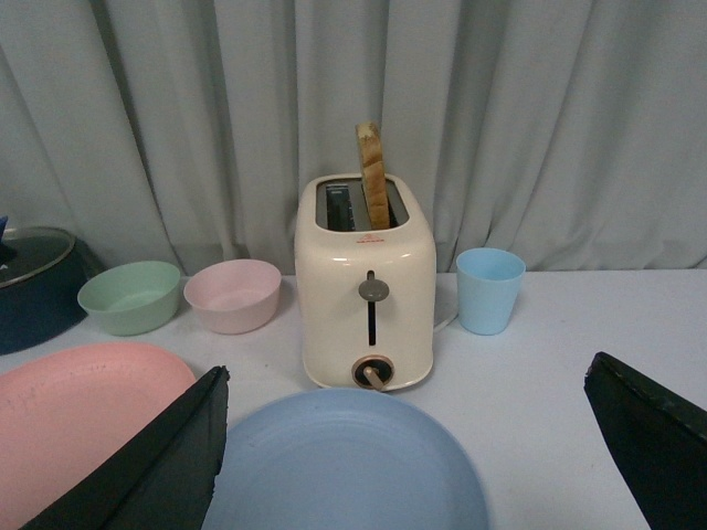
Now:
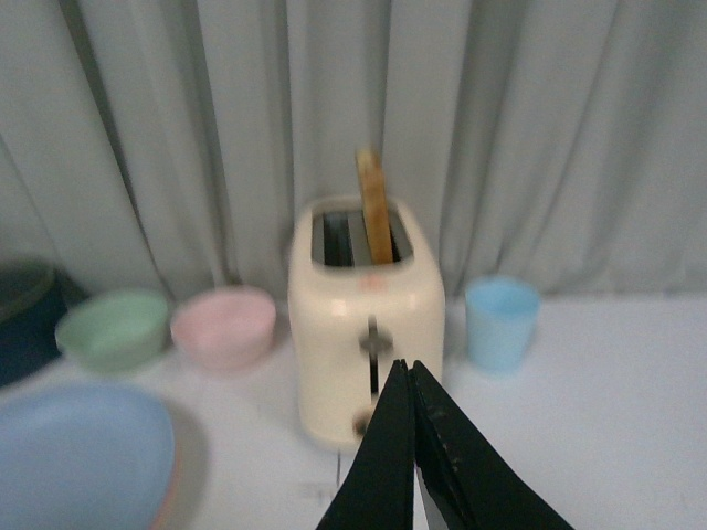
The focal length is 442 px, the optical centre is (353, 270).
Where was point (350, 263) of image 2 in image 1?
[351, 229]
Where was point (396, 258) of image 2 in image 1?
[392, 224]
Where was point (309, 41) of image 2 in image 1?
[314, 26]
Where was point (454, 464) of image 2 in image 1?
on the gripper
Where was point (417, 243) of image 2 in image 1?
[412, 209]
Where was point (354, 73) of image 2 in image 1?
[354, 56]
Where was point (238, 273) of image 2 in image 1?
[245, 246]
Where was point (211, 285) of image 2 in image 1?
[220, 258]
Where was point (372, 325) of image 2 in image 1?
[371, 278]
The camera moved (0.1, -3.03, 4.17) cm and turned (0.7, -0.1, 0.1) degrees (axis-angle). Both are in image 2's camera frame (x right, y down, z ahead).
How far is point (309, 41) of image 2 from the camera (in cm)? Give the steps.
Same point in image 1: (314, 26)
Lens distortion: small
Without the rotation = (314, 26) rotated by (-0.7, 0.1, -0.1) degrees = (315, 33)
Parallax in y = 33 − 41 = -8 px, too small to triangulate
Estimated depth ≈ 41.0 cm
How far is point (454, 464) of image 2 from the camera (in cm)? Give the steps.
Same point in image 1: it moves with the camera, so can't triangulate
Estimated depth ≈ 6.7 cm
